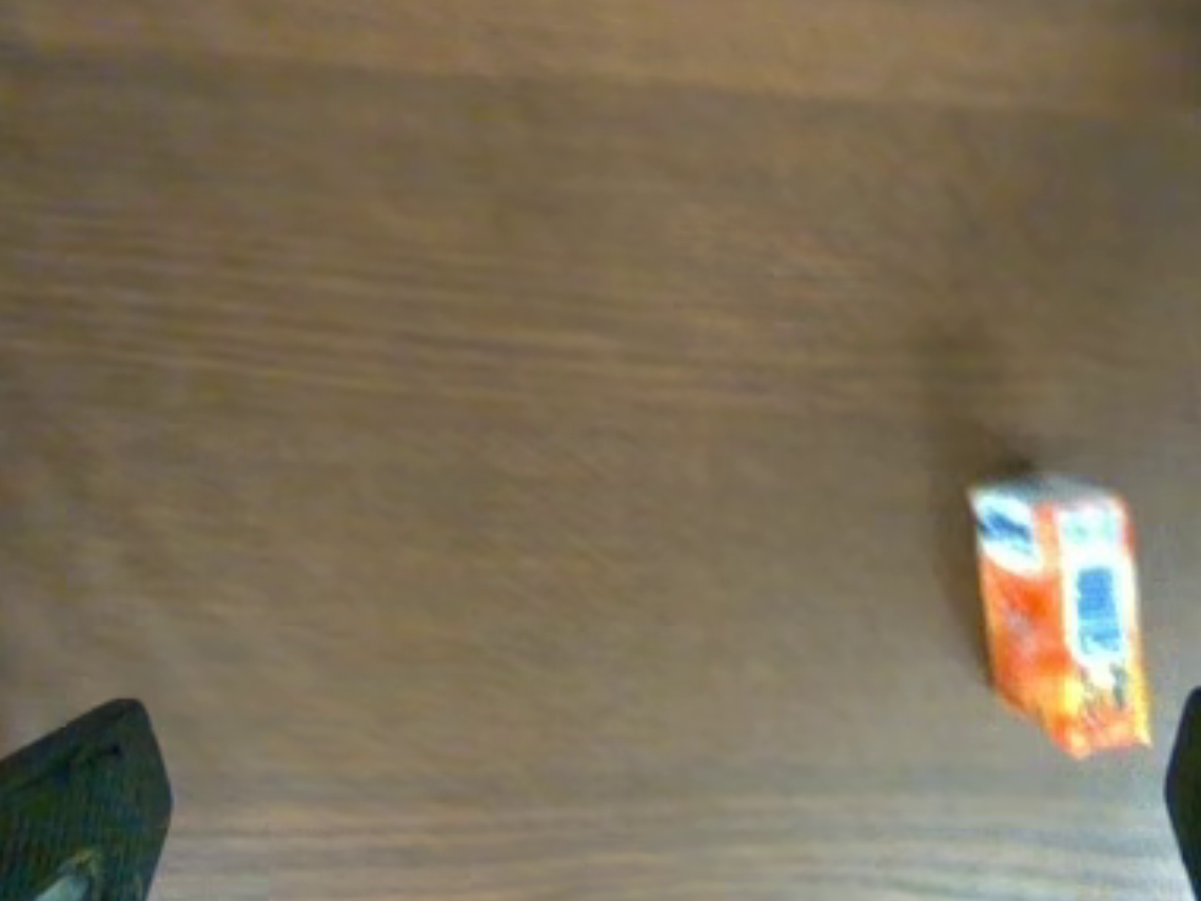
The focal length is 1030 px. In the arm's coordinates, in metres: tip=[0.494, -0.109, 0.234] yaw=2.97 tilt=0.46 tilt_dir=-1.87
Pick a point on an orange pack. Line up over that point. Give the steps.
Orange pack: at (1057, 542)
Going straight down, the gripper lands at: (625, 489)
Offset right in the picture ~ 0.122 m
Offset up in the picture ~ -0.008 m
Picture right, in the arm's axes = (cos(yaw), sin(yaw)) = (cos(2.97), sin(2.97)) = (-0.985, 0.171)
Picture up, in the arm's axes = (-sin(yaw), cos(yaw)) = (-0.171, -0.985)
Move = offset right * picture right + offset up * picture up = 0.122 * (-0.985, 0.171) + (-0.008) * (-0.171, -0.985) = (-0.119, 0.029) m
Target = tip + move = (0.494, -0.109) + (-0.119, 0.029) = (0.375, -0.080) m
Length of the move = sqrt((-0.119)**2 + 0.029**2) = 0.122 m
Lined up to begin with (within 0.02 m)? 0.122 >= 0.02, so no
